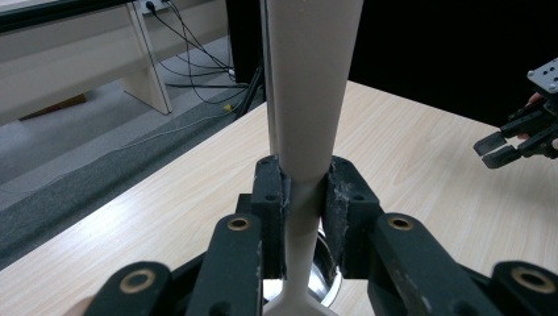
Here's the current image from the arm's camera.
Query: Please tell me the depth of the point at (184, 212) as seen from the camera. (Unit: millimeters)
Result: Depth: 442mm.
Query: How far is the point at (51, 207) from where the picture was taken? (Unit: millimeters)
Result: I'd estimate 1233mm.
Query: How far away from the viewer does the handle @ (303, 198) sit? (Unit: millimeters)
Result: Maybe 98mm.
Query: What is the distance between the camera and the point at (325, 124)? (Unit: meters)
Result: The point at (325, 124) sits about 0.078m away.
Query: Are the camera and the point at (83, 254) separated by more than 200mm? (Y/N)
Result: Y.
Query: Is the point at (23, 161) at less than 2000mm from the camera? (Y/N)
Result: Y.
